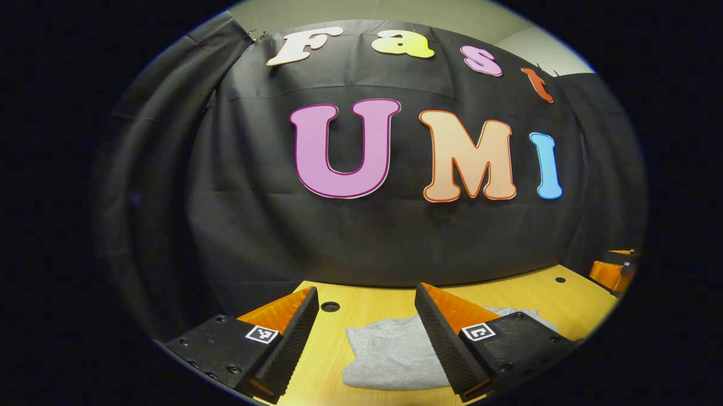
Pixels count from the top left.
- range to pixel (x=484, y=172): 46.2 centimeters.
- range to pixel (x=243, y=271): 50.3 centimeters.
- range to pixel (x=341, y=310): 41.6 centimeters.
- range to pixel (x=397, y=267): 52.3 centimeters.
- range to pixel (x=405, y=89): 45.8 centimeters.
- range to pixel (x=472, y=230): 49.6 centimeters.
